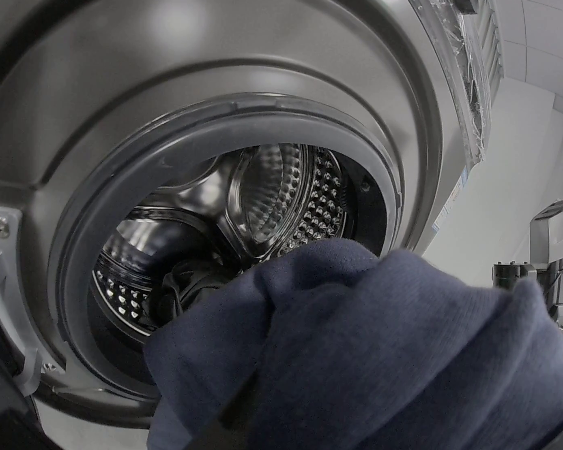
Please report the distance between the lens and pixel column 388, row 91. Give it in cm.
12.2 centimetres.
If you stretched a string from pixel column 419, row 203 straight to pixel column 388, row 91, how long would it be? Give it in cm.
15.4 centimetres.
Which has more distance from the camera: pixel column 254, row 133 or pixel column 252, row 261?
Pixel column 252, row 261.
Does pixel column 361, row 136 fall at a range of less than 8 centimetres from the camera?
Nope.
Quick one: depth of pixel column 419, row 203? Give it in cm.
22.5 centimetres.
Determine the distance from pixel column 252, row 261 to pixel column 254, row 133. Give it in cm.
46.2 centimetres.
